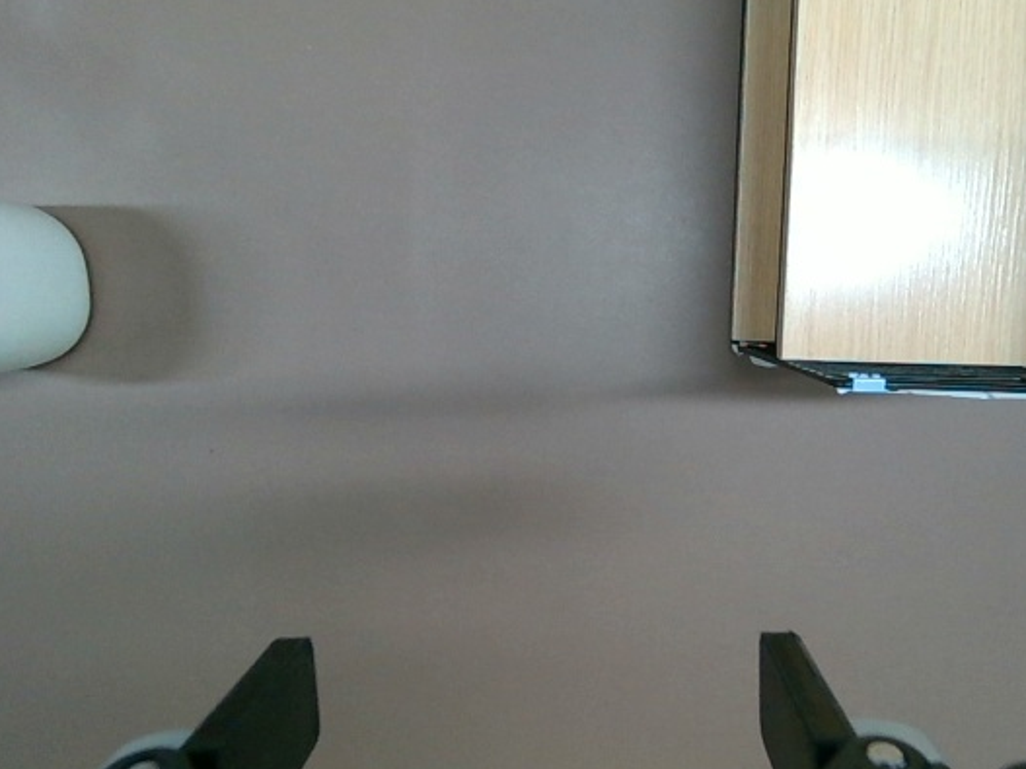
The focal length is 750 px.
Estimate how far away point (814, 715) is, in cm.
10.7
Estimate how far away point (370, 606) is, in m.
0.619
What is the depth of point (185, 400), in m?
0.600
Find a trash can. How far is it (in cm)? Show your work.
Location: (18, 285)
Opposite edges: (26, 207), (26, 368)
Apparent span = 368 - 207 = 161 px
Real span: about 11.8 cm
Depth = focal length * real span / apparent span = 750 * 11.8 / 161 = 55.0 cm
